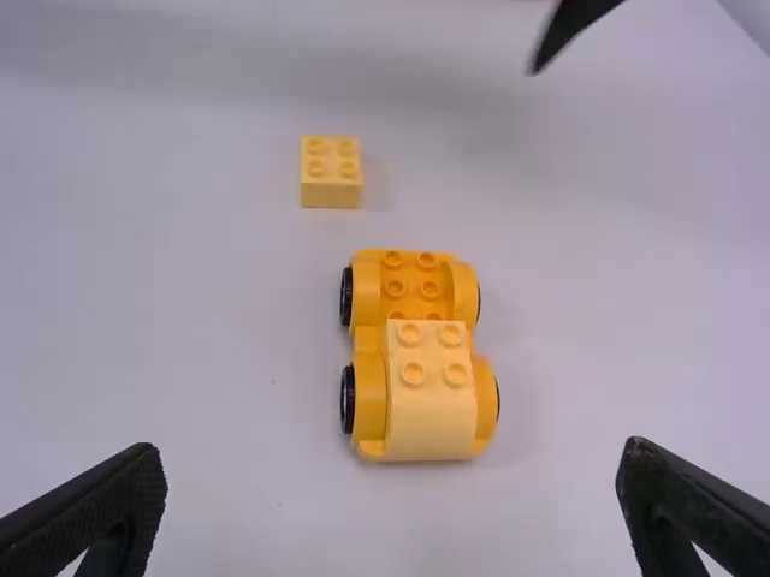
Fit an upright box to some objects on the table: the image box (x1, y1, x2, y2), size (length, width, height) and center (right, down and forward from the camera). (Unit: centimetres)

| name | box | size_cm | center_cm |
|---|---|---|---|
| yellow toy brick | [340, 319, 499, 462] | [5.8, 4.9, 4.4] | [1.3, 4.3, 18.4] |
| yellow toy brick | [301, 136, 363, 208] | [3.4, 3.1, 2.2] | [-2.9, -6.1, 25.5] |

